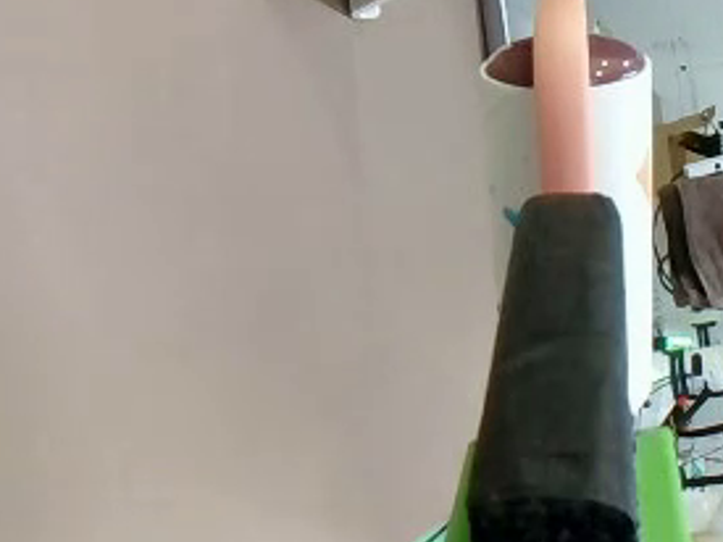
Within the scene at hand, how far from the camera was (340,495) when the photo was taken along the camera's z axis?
1.773ft

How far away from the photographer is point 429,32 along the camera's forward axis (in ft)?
2.52

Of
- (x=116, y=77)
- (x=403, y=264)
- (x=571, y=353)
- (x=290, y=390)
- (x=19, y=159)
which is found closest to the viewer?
(x=571, y=353)

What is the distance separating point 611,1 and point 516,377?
14.546ft

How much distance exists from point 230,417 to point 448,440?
29.8 cm

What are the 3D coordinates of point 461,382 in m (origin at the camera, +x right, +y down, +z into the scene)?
(0.078, 0.089, 0.748)

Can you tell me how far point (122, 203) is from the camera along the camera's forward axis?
392 millimetres

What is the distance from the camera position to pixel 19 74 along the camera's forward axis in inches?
13.46

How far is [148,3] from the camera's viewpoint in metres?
0.42

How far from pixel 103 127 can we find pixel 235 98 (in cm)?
11.0

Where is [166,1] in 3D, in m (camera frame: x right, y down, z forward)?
(-0.095, -0.124, 0.431)

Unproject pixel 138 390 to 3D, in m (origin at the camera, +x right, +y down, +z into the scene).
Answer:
(-0.095, 0.049, 0.391)

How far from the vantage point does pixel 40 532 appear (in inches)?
12.85

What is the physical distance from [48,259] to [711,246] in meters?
0.82

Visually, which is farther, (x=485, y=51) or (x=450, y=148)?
(x=485, y=51)

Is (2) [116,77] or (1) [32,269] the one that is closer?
(1) [32,269]

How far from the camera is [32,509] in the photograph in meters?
0.33

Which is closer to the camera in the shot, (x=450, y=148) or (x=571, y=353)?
(x=571, y=353)

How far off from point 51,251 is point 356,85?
316 mm

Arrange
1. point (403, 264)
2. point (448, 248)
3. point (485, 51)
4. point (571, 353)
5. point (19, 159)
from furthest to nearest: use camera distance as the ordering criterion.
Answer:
point (485, 51), point (448, 248), point (403, 264), point (19, 159), point (571, 353)

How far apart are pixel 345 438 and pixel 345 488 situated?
0.03m

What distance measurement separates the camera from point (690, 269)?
101.5 cm

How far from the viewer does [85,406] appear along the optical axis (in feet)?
1.18
